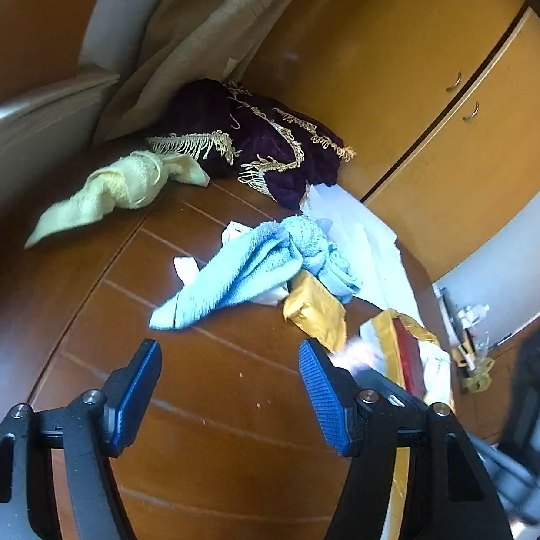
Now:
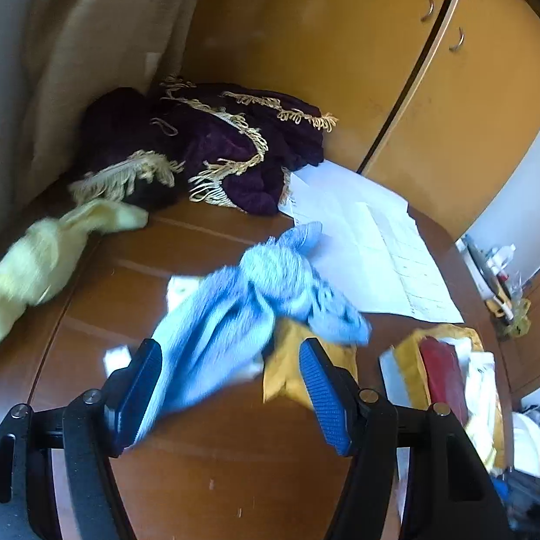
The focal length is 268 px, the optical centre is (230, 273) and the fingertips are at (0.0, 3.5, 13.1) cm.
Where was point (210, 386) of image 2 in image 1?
[255, 293]
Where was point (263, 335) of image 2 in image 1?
[292, 270]
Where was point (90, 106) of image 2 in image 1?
[185, 85]
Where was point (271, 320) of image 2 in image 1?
[299, 262]
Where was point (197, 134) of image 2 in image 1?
[253, 133]
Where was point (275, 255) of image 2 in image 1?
[307, 222]
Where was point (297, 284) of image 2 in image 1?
[317, 245]
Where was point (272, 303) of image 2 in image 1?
[301, 253]
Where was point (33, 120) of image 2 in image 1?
[146, 77]
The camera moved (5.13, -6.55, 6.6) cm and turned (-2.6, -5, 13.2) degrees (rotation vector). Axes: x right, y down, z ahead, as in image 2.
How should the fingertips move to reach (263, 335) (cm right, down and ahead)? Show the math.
Match in image 1: (292, 270)
Lens distortion: small
With the camera's turn undone = (292, 270) rotated by (2.6, 5, -13.2) degrees = (313, 240)
Disparity in y = 240 − 335 = -95 px
Pixels from centre = 240 − 273 = -33 px
Depth = (focal length × move down − pixels from centre × move ahead) / disparity = (268 × (-6.55) − (-33) × 6.6) / (-95) = (-1755.4 − (-217.8)) / (-95) = -1537.6 / (-95) = 16.2 cm
Right of the camera = (x − centre x) × depth / focal length = (263 − 230) × 16.2 / 268 = 2.0 cm
Down from the camera = (y − centre y) × depth / focal length = (335 − 273) × 16.2 / 268 = 3.7 cm
Offset = (right, down, depth) − fingertips = (2.0, 3.7, 16.2) − (0.0, 3.5, 13.1) = (2.0, 0.2, 3.1) cm
Between the fingers? no
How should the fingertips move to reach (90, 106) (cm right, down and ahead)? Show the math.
Match in image 1: (185, 85)
Lens distortion: too large to triangulate
Depth ≈ 19.0 cm
Right of the camera ≈ -13.2 cm
Down from the camera ≈ -15.6 cm
Offset = (right, down, depth) − fingertips = (-13.2, -15.6, 19.0) − (0.0, 3.5, 13.1) = (-13.2, -19.1, 5.9) cm
Between the fingers? no
